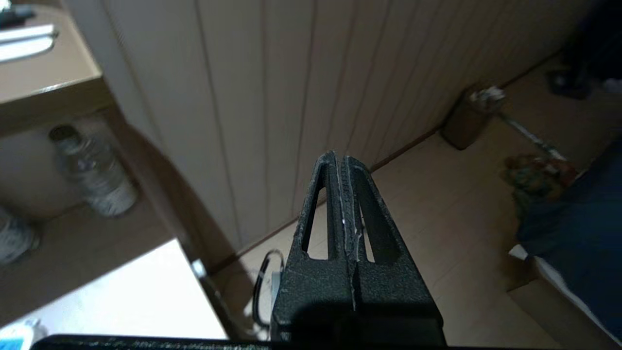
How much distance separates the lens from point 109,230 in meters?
0.600

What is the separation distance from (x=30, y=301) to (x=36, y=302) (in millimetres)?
10

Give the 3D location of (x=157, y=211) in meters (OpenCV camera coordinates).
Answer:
(-0.311, 0.072, 0.623)

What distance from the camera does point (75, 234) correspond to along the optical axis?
59.1cm

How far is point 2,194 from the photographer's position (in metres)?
0.475

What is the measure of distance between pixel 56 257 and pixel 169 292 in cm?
23.0

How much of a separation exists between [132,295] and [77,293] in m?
0.095

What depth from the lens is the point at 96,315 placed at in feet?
1.671

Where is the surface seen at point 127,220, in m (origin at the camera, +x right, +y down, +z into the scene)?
(-0.365, 0.089, 0.612)

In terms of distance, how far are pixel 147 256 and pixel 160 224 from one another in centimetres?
6.7

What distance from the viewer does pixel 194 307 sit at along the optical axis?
1.700 ft

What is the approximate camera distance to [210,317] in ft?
1.667

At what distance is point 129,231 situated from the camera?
0.601 meters

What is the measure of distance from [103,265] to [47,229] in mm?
145

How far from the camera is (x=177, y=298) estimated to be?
1.733 feet

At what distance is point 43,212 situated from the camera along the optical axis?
1.754 feet

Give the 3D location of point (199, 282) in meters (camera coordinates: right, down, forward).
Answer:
(-0.201, 0.189, 0.551)

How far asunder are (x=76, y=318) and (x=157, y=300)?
0.418 ft
